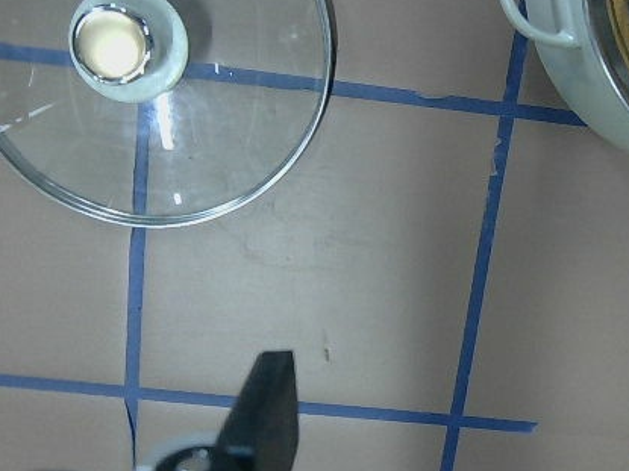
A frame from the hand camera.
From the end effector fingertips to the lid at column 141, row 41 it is 31.4 cm.
